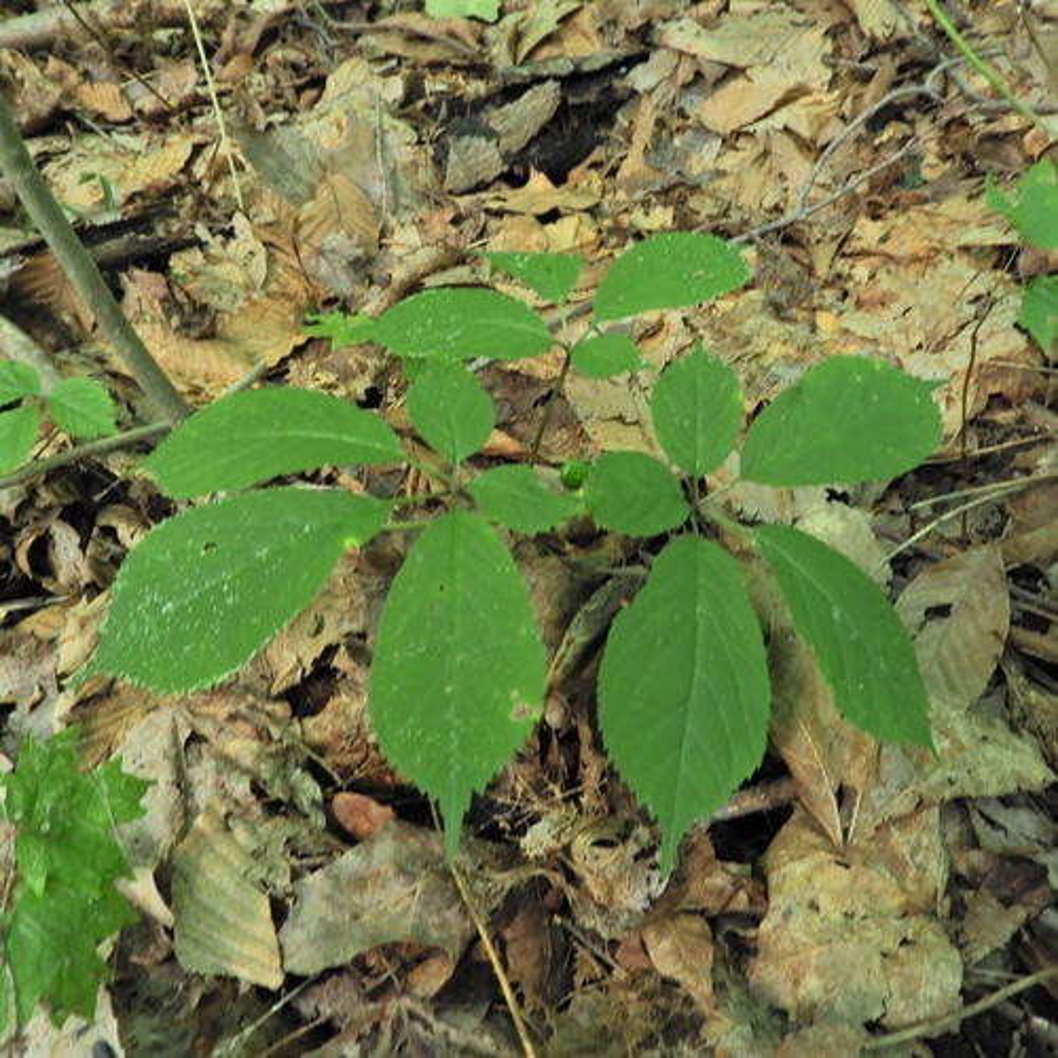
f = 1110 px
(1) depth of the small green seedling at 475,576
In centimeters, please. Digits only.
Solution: 32.3
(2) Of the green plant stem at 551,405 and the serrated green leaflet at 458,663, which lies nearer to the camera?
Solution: serrated green leaflet
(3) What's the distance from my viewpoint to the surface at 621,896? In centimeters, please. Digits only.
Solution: 37.0
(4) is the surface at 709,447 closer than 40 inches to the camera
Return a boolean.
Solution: true
